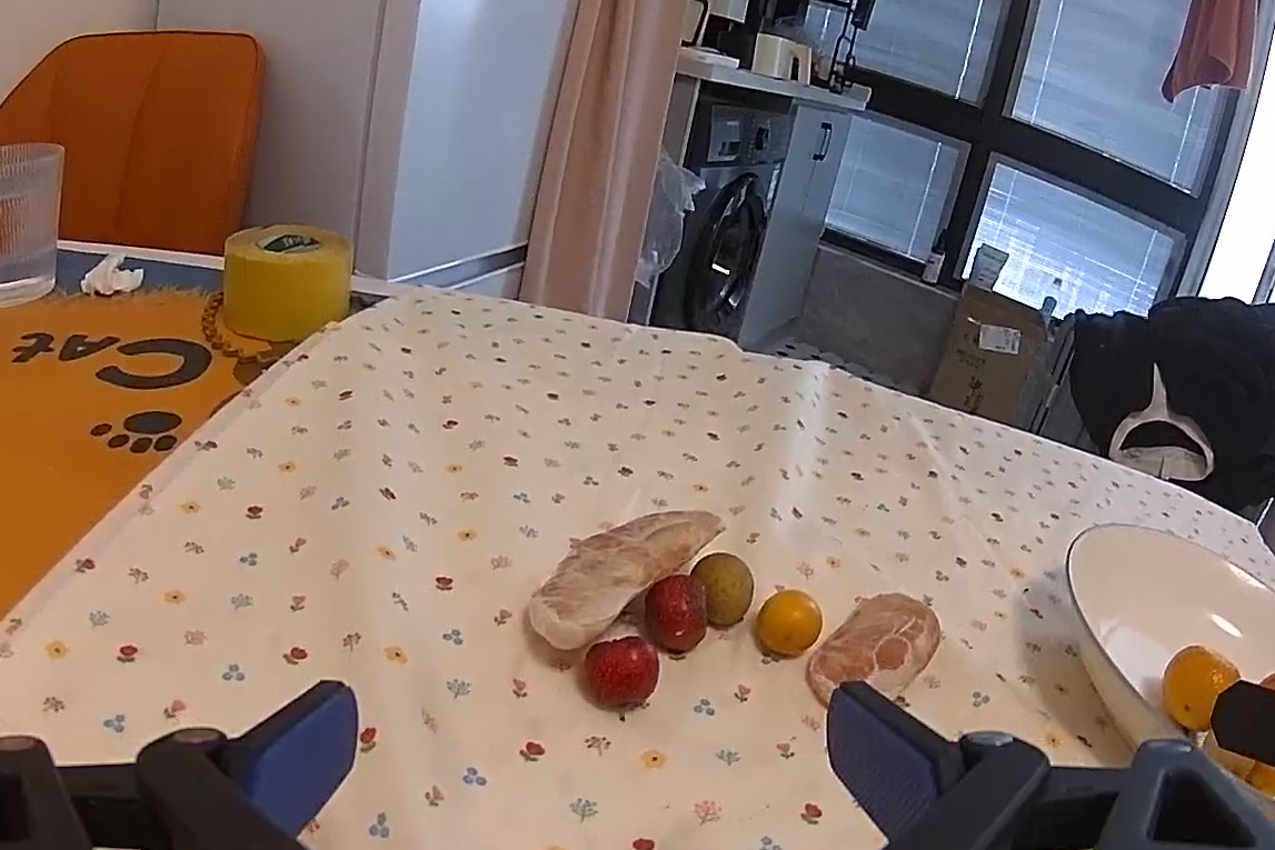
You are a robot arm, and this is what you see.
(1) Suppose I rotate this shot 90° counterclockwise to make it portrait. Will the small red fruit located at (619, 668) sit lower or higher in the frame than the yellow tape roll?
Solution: Higher
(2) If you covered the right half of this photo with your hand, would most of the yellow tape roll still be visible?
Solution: Yes
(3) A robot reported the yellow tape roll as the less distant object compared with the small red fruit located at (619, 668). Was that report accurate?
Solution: No
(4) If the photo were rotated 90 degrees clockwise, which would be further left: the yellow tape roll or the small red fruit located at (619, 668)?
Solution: The small red fruit
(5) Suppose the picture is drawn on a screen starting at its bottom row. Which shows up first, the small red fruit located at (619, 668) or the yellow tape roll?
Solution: The small red fruit
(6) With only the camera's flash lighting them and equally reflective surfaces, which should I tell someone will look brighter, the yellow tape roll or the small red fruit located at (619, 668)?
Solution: The small red fruit
